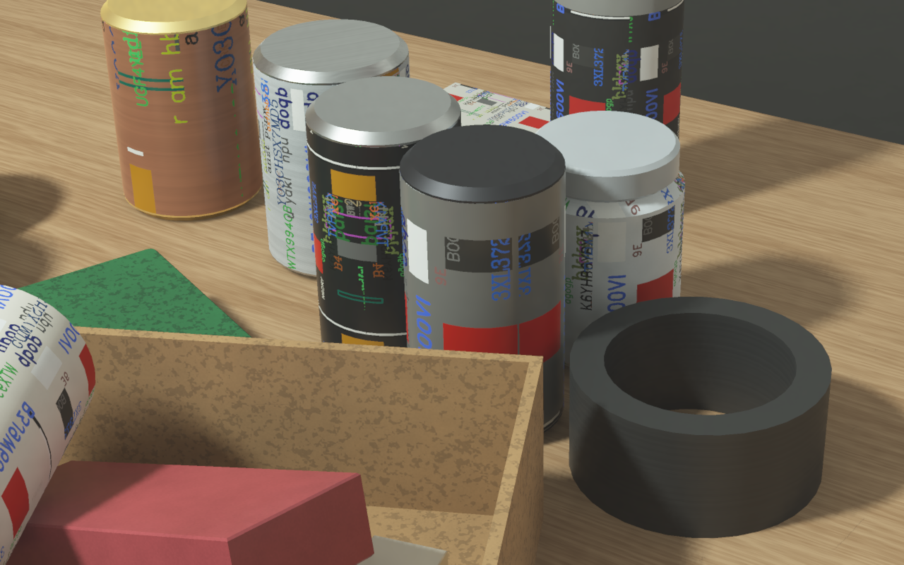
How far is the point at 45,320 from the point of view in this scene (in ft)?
2.083

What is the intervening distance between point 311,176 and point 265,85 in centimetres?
8.9

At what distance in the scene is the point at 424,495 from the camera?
0.697 meters

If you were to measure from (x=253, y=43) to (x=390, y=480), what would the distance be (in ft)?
1.678

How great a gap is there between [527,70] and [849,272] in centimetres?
29.9

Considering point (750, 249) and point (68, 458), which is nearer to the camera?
point (68, 458)

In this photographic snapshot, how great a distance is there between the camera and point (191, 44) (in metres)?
0.877

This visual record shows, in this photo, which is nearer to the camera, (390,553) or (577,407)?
(390,553)

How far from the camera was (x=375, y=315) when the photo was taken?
0.766m

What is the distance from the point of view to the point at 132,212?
938mm

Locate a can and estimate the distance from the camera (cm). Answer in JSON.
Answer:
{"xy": [183, 105], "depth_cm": 89.2}

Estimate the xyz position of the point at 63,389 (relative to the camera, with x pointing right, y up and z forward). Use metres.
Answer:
(-0.137, -0.038, 0.627)

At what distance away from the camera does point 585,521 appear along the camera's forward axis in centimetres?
69.7

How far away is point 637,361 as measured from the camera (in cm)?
74.3

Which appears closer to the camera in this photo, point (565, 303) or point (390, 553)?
point (390, 553)

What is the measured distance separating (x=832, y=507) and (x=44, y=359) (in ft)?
1.012

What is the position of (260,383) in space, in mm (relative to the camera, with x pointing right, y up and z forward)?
(-73, -39, 683)

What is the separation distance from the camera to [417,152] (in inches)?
27.92
